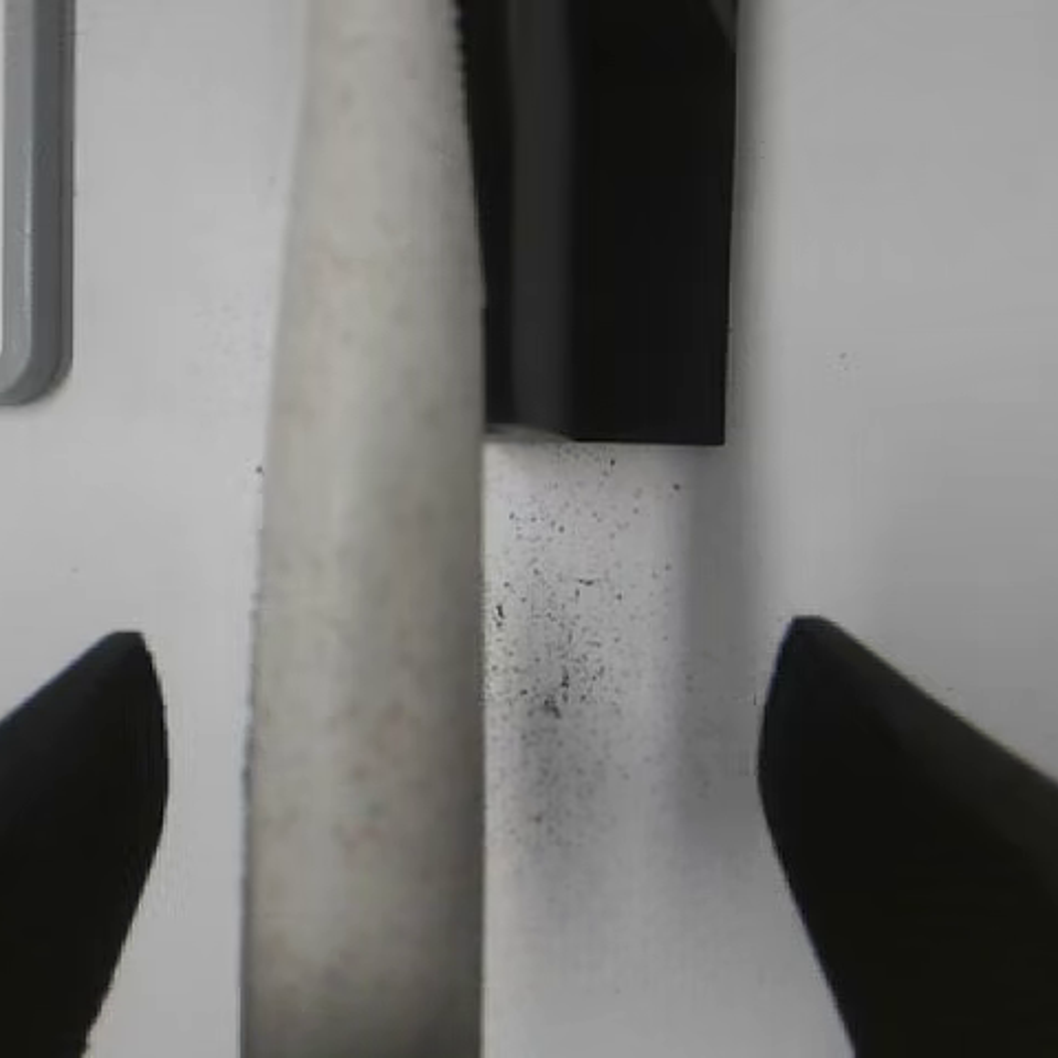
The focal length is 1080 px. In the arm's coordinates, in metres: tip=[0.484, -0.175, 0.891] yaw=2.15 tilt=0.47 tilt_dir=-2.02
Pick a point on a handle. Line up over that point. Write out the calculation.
Handle: at (369, 549)
Spot straight below the gripper: (467, 715)
Gap right in the image ≈ 0.003 m
Gap up in the image ≈ 0.022 m
Image right, in the arm's axes = (cos(yaw), sin(yaw)) = (cos(2.15), sin(2.15)) = (-0.547, 0.837)
Image up, in the arm's axes = (-sin(yaw), cos(yaw)) = (-0.837, -0.547)
Move = gap right * image right + gap up * image up = 0.003 * (-0.547, 0.837) + 0.022 * (-0.837, -0.547) = (-0.020, -0.010) m
Goal = tip + move = (0.484, -0.175) + (-0.020, -0.010) = (0.464, -0.185) m
Distance to move = sqrt((-0.020)^2 + (-0.010)^2) = 0.022 m
Lined up already (within 0.02 m)? 0.022 >= 0.02, so no
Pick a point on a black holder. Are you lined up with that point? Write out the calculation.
Black holder: at (609, 221)
Spot straight below the gripper: (467, 715)
Gap right in the image ≈ 0.005 m
Gap up in the image ≈ 0.075 m
Image right, in the arm's axes = (cos(yaw), sin(yaw)) = (cos(2.15), sin(2.15)) = (-0.547, 0.837)
Image up, in the arm's axes = (-sin(yaw), cos(yaw)) = (-0.837, -0.547)
Move = gap right * image right + gap up * image up = 0.005 * (-0.547, 0.837) + 0.075 * (-0.837, -0.547) = (-0.066, -0.037) m
Goal = tip + move = (0.484, -0.175) + (-0.066, -0.037) = (0.418, -0.212) m
Distance to move = sqrt((-0.066)^2 + (-0.037)^2) = 0.076 m
Lined up (within 0.02 m)? 0.076 >= 0.02, so no
